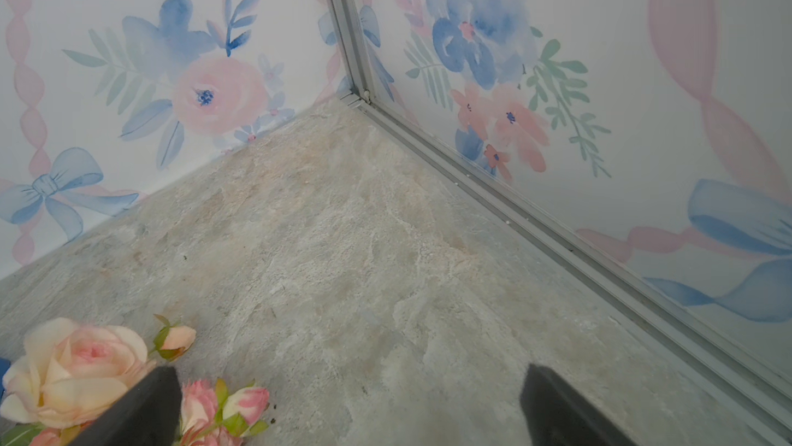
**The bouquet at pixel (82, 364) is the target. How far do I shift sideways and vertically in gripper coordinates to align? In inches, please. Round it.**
Move the gripper 7 inches left and 5 inches down.

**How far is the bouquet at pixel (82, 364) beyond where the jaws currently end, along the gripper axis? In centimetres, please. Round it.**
That'd be 10 centimetres.

